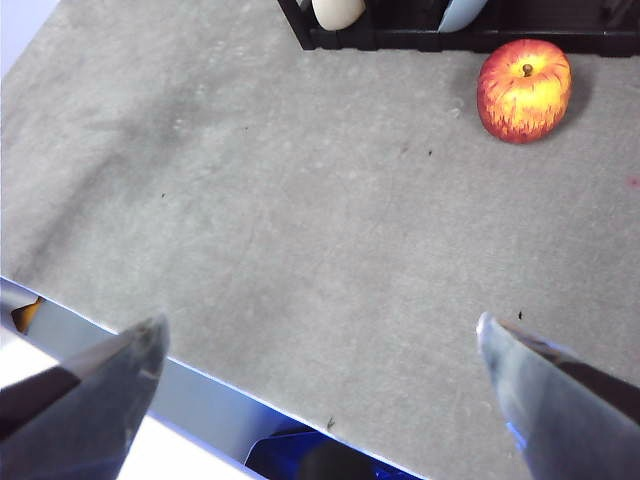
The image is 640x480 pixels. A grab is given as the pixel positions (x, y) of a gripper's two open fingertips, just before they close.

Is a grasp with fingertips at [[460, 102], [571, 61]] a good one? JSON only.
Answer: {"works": true}

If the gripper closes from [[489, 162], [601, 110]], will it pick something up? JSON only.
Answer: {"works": false, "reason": "misses"}

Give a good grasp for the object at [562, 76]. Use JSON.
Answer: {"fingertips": [[464, 102], [585, 90]]}

